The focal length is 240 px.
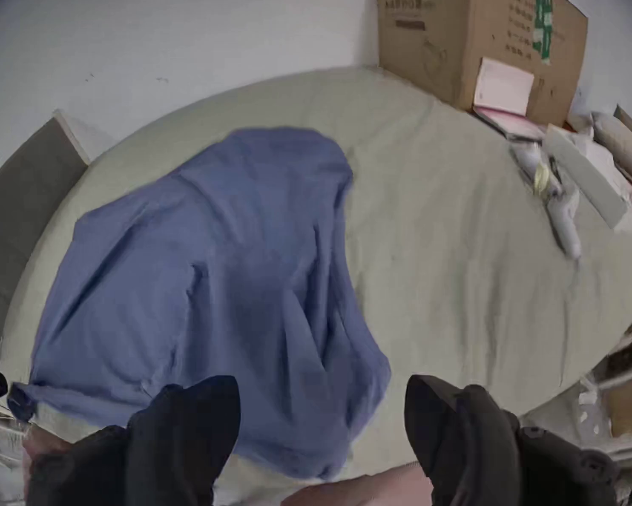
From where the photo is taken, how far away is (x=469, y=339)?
6.95 inches

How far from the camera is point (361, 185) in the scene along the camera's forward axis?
1.019ft

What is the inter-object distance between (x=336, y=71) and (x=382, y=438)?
1.072 m

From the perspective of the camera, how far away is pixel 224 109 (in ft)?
2.103

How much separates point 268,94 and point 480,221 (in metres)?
0.702

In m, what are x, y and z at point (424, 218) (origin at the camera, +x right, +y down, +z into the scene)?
(0.127, -0.042, 0.265)

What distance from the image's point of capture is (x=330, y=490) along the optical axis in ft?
0.402

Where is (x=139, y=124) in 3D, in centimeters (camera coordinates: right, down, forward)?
(-83.2, -63.2, 85.1)

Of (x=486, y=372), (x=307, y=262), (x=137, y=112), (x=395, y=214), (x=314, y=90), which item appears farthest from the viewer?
(x=137, y=112)

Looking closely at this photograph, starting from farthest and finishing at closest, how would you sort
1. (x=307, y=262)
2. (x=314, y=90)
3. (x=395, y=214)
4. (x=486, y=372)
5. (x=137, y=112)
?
(x=137, y=112), (x=314, y=90), (x=395, y=214), (x=307, y=262), (x=486, y=372)

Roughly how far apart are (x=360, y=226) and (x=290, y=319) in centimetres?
13.1

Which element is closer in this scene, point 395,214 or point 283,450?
point 283,450

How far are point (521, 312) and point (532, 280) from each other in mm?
50

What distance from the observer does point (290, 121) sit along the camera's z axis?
1.555ft

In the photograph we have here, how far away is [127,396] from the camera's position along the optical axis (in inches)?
6.59

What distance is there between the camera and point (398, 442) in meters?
0.139

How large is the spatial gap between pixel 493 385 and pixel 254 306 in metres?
0.228

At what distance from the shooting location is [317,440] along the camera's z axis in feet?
0.470

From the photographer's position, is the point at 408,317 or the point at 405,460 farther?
the point at 408,317

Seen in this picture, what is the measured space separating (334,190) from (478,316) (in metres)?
0.217

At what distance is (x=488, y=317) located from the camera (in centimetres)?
18.4

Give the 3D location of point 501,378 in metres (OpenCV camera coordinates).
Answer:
(0.163, 0.105, 0.150)

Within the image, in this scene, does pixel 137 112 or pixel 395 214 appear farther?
pixel 137 112
